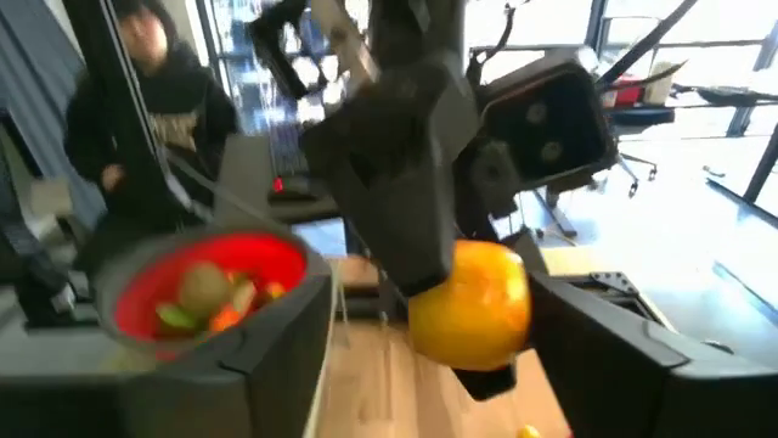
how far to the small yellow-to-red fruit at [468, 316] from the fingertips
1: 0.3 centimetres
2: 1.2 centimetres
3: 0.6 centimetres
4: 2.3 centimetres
4
